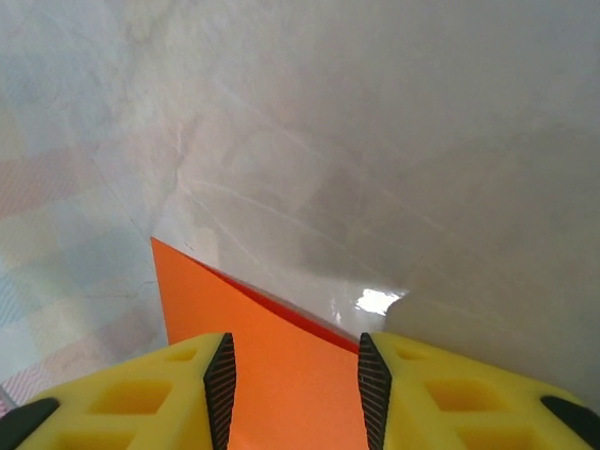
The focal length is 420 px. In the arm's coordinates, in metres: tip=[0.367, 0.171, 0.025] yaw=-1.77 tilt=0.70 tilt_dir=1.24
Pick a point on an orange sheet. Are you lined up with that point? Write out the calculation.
Orange sheet: pixel (298, 401)
Going straight down, the gripper lands at: (333, 321)
Error right in the image ≈ -0.012 m
Error up in the image ≈ -0.035 m
Image right, in the arm's axes = (cos(yaw), sin(yaw)) = (cos(-1.77), sin(-1.77)) = (-0.198, -0.980)
Image up, in the arm's axes = (-sin(yaw), cos(yaw)) = (0.980, -0.198)
Move = error right × image right + error up × image up = -0.012 × (-0.198, -0.980) + (-0.035) × (0.980, -0.198) = (-0.032, 0.019) m
Target = tip + move = (0.367, 0.171) + (-0.032, 0.019) = (0.335, 0.190) m
Distance to move = √((-0.032)² + 0.019²) = 0.037 m
Lined up (within 0.02 m)? 0.037 ≥ 0.02, so no
